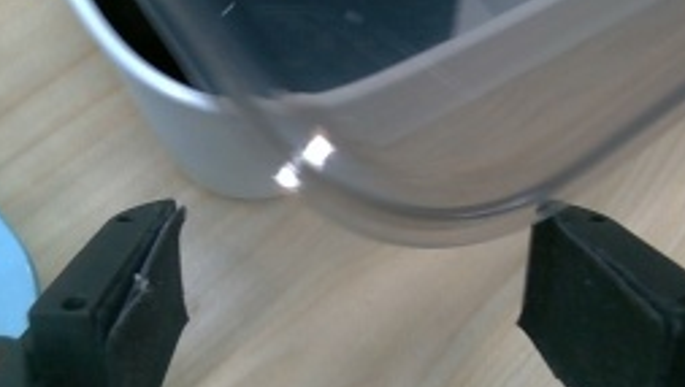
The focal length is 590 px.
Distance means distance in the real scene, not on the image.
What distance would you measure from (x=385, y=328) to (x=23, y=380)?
122 millimetres

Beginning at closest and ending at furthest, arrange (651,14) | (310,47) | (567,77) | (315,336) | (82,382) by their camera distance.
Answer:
(82,382)
(315,336)
(310,47)
(567,77)
(651,14)

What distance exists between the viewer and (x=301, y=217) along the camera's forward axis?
0.575ft

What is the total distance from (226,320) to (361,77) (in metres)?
0.086

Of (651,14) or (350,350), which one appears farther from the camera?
(651,14)

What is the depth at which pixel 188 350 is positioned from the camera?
159 mm

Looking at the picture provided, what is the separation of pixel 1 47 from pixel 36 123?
28mm

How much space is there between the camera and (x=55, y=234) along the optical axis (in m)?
0.162

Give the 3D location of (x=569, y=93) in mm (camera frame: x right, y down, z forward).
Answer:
(78, -34, 209)

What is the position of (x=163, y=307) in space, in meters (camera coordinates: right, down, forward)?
(-0.027, 0.017, 0.085)

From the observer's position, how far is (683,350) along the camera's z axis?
0.221 feet

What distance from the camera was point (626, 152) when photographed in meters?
0.204

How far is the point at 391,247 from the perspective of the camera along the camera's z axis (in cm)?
17.7

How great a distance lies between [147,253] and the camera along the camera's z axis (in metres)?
0.082

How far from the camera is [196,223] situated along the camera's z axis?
0.556 feet

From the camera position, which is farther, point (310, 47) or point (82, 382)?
point (310, 47)
